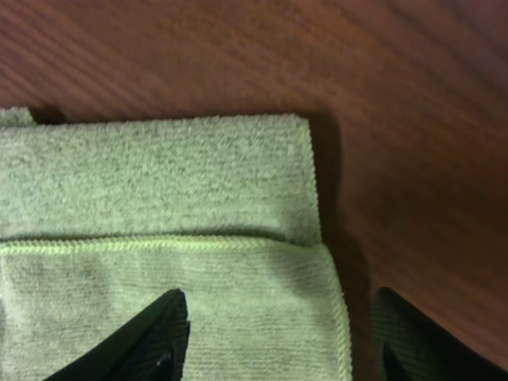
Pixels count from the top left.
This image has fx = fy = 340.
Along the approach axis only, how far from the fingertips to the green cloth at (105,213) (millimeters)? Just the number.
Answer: 59
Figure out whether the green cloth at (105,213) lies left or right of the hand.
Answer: left
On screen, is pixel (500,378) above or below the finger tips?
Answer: below
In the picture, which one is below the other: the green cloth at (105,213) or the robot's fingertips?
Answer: the robot's fingertips
